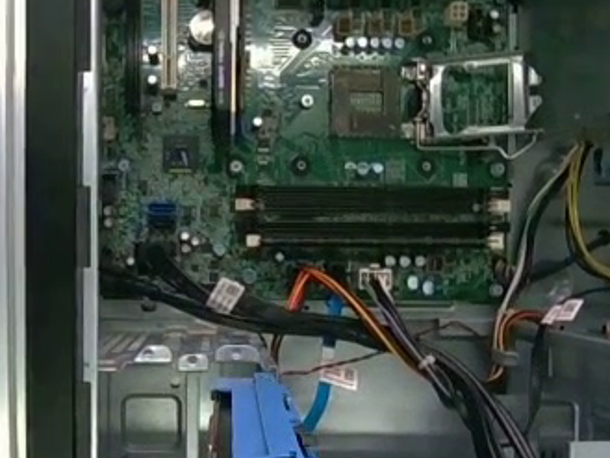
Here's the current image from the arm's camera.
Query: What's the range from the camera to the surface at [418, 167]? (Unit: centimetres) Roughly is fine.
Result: 45 centimetres
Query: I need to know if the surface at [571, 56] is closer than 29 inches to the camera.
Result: yes
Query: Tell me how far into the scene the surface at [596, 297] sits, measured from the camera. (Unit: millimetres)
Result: 462 millimetres
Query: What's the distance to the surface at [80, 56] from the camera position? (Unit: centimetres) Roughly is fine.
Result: 28 centimetres
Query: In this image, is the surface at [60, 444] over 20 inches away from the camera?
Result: no
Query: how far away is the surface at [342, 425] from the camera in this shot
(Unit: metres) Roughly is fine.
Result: 0.46 metres
